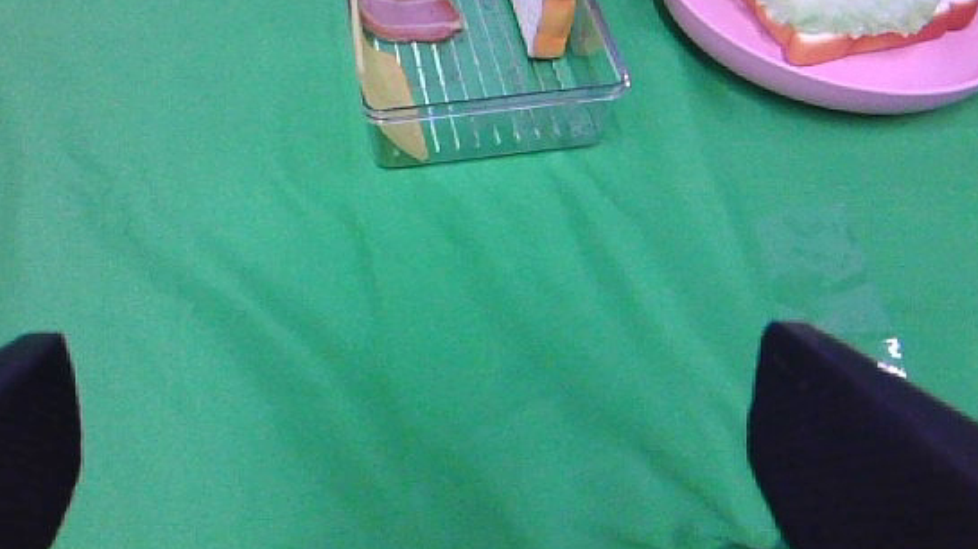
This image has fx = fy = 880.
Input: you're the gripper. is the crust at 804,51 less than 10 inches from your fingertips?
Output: Nope.
